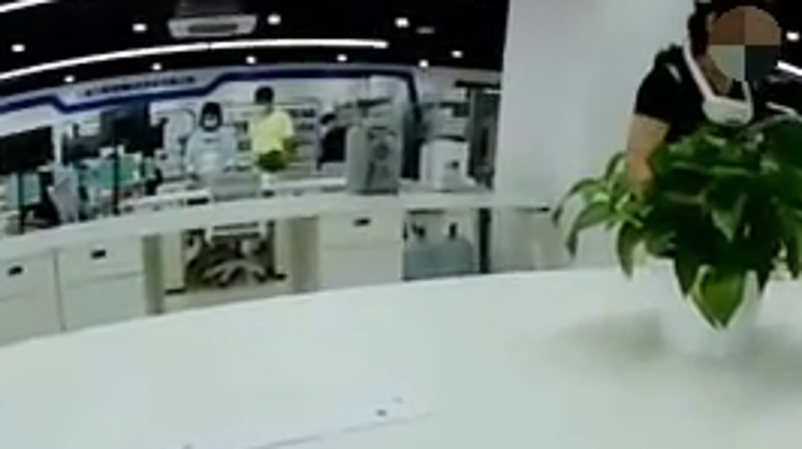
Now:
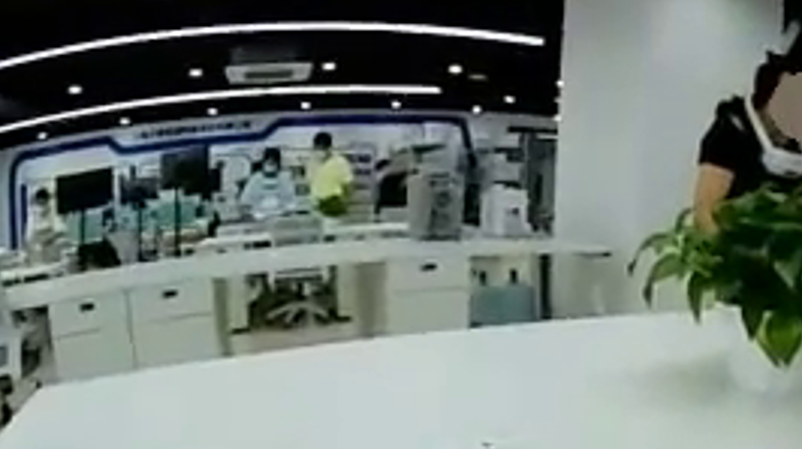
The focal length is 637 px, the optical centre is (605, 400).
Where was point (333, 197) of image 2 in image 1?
[272, 152]
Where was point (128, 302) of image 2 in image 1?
[56, 264]
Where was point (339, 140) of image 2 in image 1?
[281, 94]
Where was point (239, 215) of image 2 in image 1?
[181, 172]
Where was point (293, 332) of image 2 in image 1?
[229, 291]
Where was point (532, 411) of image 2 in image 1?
[440, 374]
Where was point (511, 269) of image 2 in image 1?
[451, 224]
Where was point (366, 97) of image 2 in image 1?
[311, 51]
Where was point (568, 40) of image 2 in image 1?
out of view
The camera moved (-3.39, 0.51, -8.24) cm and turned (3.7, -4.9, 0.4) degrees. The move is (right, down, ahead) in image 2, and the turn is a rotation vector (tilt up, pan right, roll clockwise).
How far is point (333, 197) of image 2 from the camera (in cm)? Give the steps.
In image 1: (272, 152)
Lens distortion: too large to triangulate
Depth ≈ 488.3 cm
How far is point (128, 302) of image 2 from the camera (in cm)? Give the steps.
In image 1: (56, 264)
Lens distortion: too large to triangulate
Depth ≈ 200.6 cm
